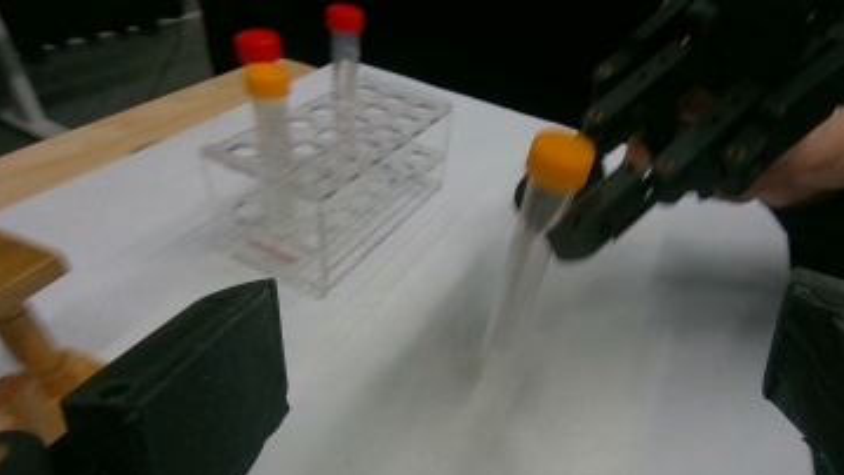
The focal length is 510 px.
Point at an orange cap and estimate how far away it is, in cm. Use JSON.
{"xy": [563, 151], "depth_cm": 16.3}
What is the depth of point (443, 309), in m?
0.32
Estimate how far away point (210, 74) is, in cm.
194.8
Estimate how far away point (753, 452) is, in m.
0.27
